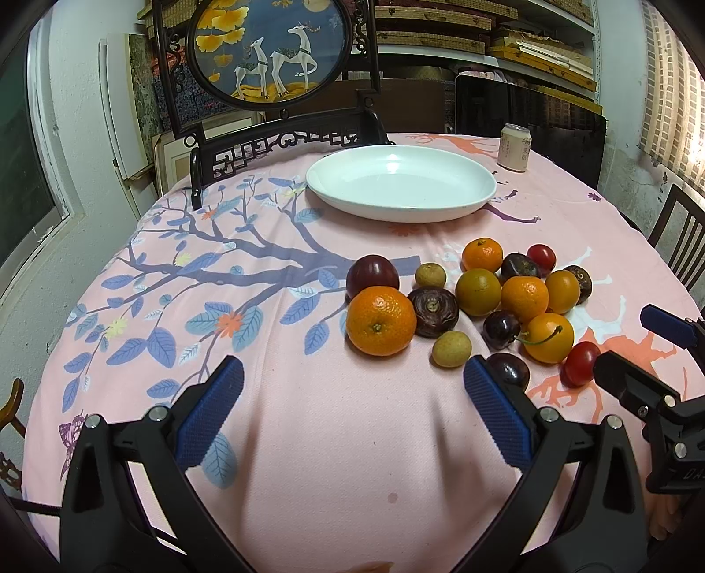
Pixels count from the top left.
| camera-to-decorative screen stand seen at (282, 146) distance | 46 cm. |
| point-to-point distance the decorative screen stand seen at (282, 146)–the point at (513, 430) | 53 cm. |
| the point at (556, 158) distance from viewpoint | 139 cm. |
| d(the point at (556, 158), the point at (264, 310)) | 213 cm. |
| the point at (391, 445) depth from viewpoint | 13 cm. |
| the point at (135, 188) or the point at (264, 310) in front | The point at (264, 310). |
